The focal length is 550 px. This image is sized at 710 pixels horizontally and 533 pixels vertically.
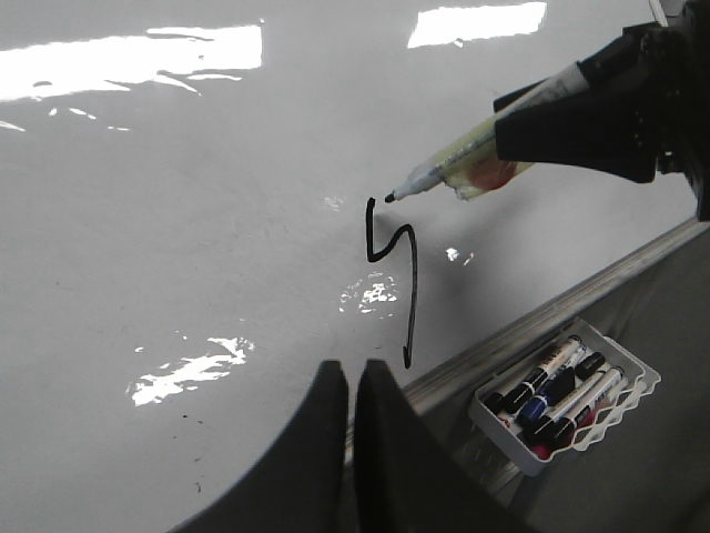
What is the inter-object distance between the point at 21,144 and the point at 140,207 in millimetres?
54

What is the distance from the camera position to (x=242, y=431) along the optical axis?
26.8 cm

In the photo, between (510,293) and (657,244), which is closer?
(510,293)

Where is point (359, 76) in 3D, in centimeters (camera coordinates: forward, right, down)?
(34.5, 0.3, -10.6)

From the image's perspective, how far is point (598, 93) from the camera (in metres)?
0.249

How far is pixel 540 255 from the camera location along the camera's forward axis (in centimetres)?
41.0

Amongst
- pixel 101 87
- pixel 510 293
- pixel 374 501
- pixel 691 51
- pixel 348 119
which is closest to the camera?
pixel 374 501

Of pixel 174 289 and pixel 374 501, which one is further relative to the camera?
pixel 174 289

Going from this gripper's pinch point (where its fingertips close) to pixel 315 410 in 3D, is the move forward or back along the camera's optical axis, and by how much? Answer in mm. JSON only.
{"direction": "back", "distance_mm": 27}

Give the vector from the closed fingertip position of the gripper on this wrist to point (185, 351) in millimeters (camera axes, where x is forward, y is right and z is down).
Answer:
(144, -80, 18)

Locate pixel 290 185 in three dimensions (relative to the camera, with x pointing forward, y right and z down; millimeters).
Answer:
(305, -37, -33)

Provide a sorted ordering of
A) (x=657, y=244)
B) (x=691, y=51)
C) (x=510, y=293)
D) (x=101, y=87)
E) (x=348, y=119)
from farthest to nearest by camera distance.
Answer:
(x=657, y=244)
(x=510, y=293)
(x=348, y=119)
(x=101, y=87)
(x=691, y=51)

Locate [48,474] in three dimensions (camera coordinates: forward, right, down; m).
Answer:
(0.224, -0.125, 0.093)

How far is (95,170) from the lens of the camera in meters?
0.253

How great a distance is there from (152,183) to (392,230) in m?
0.143

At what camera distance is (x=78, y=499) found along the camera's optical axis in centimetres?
22.7

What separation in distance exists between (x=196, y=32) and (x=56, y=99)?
8.1 cm

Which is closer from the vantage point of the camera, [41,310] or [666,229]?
[41,310]

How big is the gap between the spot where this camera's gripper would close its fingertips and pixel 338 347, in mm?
189

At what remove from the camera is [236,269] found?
280mm

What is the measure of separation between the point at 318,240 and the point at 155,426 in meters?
0.125

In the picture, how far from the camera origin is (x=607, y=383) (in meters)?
0.568

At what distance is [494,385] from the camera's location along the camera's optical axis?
544mm

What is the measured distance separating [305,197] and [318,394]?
22.2 centimetres

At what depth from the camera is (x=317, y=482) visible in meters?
0.070

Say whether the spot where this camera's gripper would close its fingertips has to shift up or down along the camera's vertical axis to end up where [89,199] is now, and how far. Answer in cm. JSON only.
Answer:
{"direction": "up", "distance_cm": 5.3}

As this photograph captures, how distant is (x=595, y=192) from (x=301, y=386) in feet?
1.020
